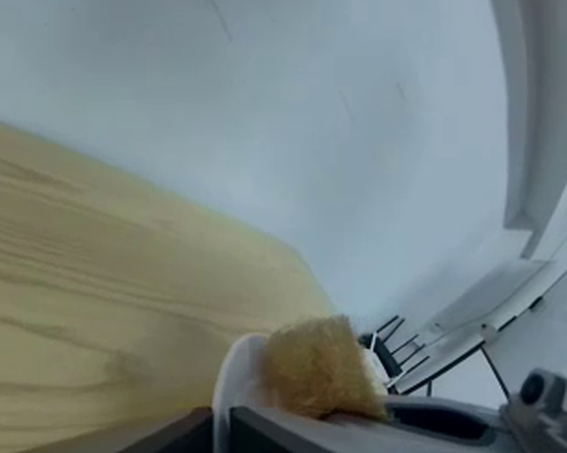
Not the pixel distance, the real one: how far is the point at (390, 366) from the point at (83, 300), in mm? approximately 1315mm
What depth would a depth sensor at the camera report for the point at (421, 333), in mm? approximately 1594mm
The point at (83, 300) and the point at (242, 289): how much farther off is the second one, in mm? approximately 142mm
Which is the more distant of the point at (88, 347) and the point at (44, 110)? the point at (44, 110)
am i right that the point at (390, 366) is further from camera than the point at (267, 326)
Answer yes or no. yes
